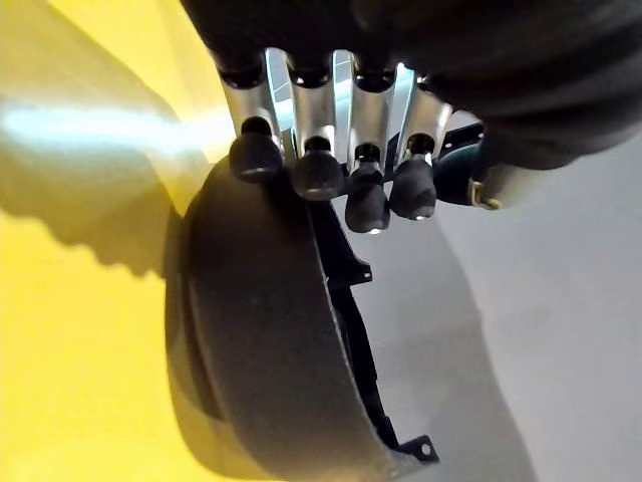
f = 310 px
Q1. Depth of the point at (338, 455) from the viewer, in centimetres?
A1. Approx. 8.2 cm.

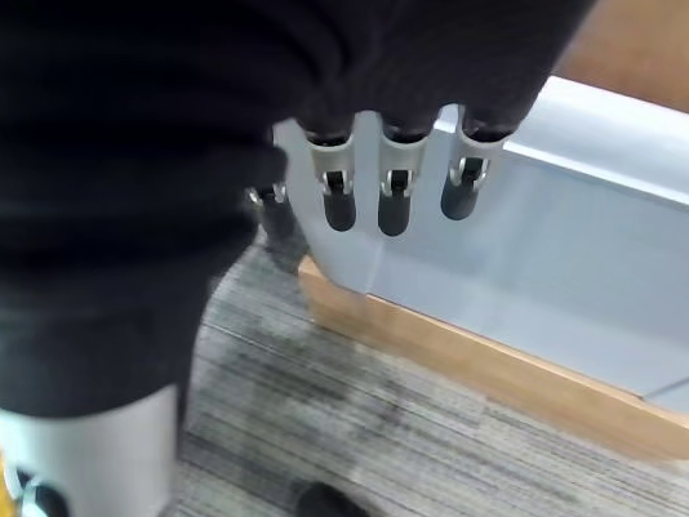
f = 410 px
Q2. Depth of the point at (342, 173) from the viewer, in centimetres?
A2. Approx. 17.4 cm.

